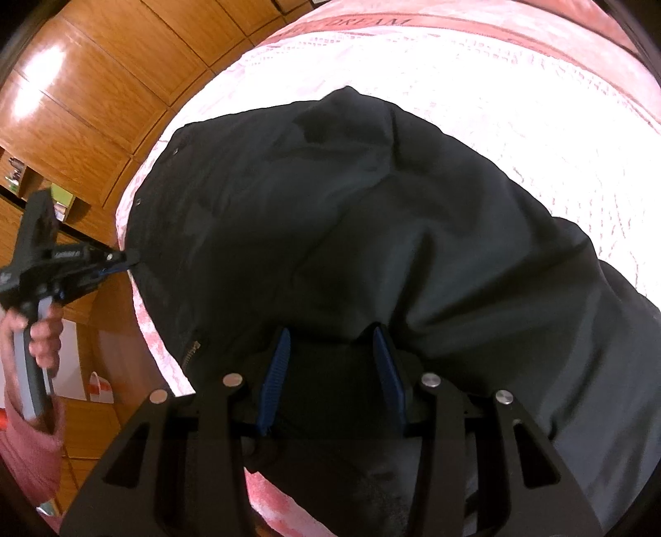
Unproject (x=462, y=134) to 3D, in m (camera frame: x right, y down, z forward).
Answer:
(0.109, -0.114, 0.167)

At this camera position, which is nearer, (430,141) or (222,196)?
(430,141)

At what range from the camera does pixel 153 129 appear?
120.9 centimetres

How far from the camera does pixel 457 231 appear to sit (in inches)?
4.33

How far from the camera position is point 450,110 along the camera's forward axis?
178mm

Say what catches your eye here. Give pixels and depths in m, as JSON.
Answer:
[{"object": "blanket", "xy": [516, 107], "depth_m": 0.150}, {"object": "pants", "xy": [372, 231], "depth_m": 0.121}]

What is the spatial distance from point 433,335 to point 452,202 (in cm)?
6.7

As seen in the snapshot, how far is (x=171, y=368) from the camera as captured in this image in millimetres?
197

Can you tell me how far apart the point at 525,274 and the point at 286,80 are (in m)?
0.410

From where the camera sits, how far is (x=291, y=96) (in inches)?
11.31

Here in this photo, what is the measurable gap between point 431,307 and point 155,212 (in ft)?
0.912

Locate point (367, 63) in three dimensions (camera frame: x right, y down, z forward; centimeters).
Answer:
(4.9, -27.7, 25.1)

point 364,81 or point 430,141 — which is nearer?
point 430,141

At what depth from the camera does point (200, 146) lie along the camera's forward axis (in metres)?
0.220

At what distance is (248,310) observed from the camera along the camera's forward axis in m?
0.135

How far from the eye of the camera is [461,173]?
0.118 meters

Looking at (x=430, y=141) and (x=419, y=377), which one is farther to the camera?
(x=430, y=141)

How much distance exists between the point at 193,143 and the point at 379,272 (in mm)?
260
